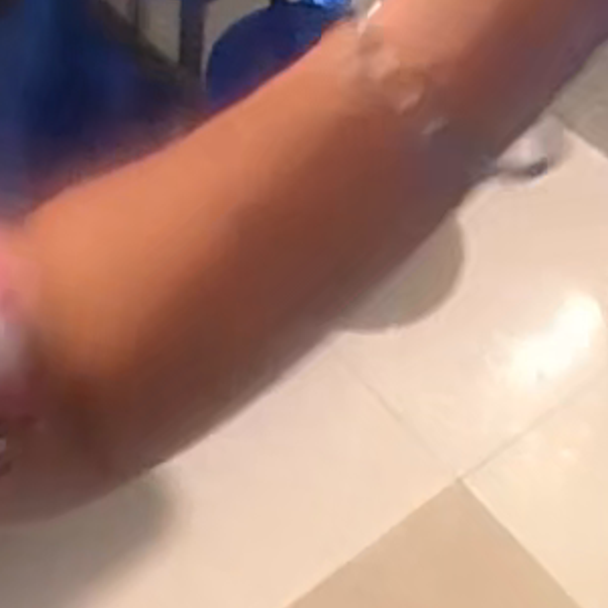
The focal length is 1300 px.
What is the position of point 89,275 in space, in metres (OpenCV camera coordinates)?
(-0.061, -0.008, 0.366)

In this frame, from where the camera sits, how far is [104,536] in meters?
1.548

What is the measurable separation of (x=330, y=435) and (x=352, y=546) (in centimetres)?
12.8

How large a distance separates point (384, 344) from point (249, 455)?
131.1 centimetres

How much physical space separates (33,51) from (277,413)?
0.505m

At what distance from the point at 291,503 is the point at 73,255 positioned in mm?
1164

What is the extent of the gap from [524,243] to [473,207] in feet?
0.337

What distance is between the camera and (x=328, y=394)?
1541 mm

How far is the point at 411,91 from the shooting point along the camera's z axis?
284mm

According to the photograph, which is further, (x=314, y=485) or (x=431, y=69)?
(x=314, y=485)

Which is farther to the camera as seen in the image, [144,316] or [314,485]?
[314,485]

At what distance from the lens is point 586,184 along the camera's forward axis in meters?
2.067

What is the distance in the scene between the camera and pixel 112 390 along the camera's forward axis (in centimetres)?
37.6

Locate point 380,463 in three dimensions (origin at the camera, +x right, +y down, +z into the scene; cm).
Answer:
(8.7, 18.3, 152.0)

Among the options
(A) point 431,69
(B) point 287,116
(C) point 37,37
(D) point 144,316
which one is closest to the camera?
(A) point 431,69

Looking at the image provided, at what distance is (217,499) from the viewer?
4.991ft

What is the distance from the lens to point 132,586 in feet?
4.962

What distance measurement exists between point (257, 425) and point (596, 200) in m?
0.804

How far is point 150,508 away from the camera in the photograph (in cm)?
153.6

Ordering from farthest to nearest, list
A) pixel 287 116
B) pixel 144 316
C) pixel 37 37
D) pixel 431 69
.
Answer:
pixel 37 37 > pixel 144 316 > pixel 287 116 > pixel 431 69

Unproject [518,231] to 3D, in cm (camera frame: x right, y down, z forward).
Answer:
(35.5, -12.2, 219.8)

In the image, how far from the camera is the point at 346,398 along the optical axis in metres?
1.563
